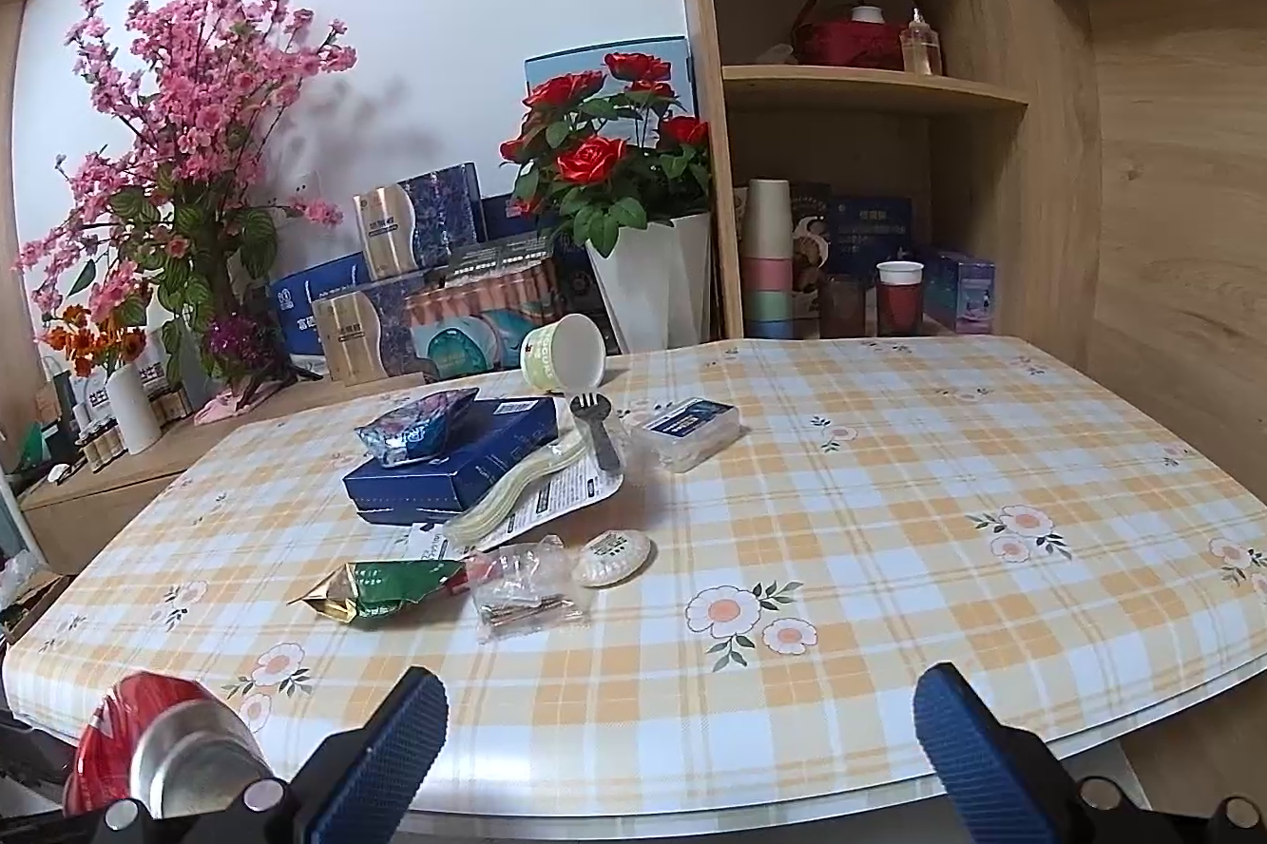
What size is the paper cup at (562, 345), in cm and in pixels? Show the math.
Actual span ≈ 7.7 cm
Edges: (562, 317), (562, 393)
Apparent span = 393 - 317 = 76 px
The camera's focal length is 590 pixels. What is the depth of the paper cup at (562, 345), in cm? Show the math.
Depth = focal length × actual span / apparent span = 590 × 7.7 / 76 = 59.8 cm
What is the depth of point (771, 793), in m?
0.221
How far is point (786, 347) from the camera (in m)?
0.695
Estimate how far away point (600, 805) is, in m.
0.224
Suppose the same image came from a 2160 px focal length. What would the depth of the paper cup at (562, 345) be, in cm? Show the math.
Depth = focal length × actual span / apparent span = 2160 × 7.7 / 76 = 218.8 cm
